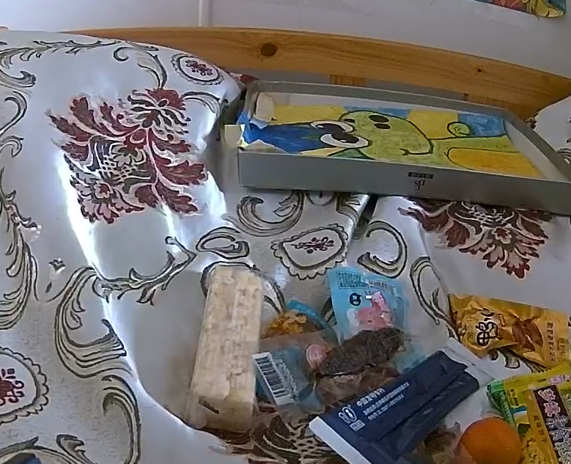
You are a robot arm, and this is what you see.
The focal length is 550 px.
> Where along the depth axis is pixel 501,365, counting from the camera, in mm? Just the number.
371
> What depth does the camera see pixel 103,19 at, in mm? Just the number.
738
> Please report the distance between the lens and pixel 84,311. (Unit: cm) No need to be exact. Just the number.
32
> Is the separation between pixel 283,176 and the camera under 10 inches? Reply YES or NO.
NO
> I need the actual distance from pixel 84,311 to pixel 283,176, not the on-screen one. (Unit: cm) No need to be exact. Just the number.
24
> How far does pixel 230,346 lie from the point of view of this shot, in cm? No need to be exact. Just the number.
31
